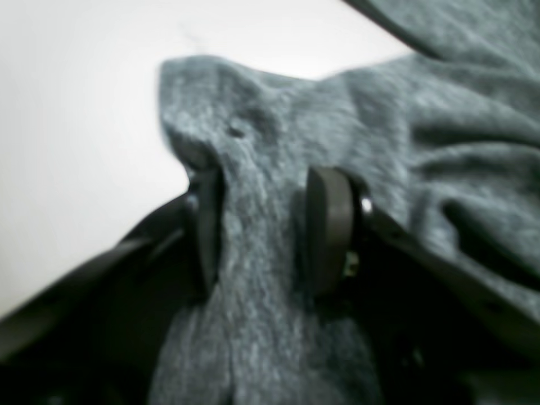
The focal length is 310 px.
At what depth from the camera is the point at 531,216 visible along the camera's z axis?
11.9 cm

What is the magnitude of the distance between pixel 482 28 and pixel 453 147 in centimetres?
8.1

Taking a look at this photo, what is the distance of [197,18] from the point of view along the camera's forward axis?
0.147 meters

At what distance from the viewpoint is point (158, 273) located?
8.0cm

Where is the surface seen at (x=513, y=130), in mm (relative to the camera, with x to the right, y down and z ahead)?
(102, -30, 128)

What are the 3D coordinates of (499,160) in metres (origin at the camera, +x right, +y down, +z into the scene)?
(0.094, -0.017, 0.124)

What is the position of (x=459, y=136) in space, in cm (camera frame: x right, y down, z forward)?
(8.0, -2.7, 12.8)

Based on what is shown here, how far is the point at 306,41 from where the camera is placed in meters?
0.149

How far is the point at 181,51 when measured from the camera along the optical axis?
0.141m

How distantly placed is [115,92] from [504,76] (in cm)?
17.2

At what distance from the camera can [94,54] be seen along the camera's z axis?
13.6 cm

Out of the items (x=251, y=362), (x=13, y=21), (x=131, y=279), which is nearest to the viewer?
(x=131, y=279)

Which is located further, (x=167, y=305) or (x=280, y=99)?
(x=280, y=99)

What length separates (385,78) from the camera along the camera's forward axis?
5.24 inches

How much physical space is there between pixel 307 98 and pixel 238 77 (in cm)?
3.0

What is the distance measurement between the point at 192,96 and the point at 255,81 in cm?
2.7

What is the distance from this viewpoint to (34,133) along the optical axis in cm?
12.3

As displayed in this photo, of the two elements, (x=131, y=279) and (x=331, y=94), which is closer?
(x=131, y=279)

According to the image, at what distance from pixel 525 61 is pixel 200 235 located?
16.8 centimetres

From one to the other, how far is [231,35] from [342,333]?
138mm

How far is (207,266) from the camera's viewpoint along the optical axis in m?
0.095

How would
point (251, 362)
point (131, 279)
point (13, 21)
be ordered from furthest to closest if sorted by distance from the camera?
point (13, 21)
point (251, 362)
point (131, 279)
